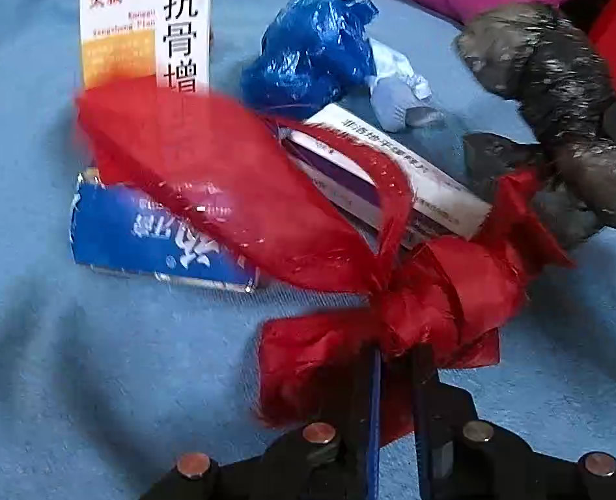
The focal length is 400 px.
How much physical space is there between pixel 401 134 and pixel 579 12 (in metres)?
0.42

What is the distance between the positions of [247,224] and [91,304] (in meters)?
0.08

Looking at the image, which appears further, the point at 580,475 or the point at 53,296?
the point at 53,296

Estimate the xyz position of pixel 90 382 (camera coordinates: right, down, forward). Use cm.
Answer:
(-8.1, 4.6, 12.2)

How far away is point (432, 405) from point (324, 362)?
0.04 m

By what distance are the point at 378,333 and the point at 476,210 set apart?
0.07 meters

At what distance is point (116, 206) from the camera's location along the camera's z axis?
141 millimetres

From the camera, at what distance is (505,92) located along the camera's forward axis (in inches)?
5.35

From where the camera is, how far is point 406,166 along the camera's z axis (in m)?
0.17

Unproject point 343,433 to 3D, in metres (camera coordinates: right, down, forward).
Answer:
(0.006, 0.039, 0.078)

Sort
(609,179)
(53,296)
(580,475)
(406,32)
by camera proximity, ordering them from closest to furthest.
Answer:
(580,475)
(609,179)
(53,296)
(406,32)

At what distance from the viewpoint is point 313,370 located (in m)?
0.11

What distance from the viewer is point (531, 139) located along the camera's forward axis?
25.6 centimetres

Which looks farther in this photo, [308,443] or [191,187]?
[191,187]

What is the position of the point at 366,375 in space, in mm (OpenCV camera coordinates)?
(14, 32, 96)

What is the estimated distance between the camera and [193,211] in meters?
0.12

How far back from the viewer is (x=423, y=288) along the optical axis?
11.7 cm

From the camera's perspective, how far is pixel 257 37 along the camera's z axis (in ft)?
0.98

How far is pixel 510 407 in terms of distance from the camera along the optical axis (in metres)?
0.13

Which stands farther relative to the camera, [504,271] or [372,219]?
[372,219]

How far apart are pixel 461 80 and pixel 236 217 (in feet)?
0.88

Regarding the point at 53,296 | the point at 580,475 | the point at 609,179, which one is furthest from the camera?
the point at 53,296

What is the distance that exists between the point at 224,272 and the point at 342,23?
0.503 ft
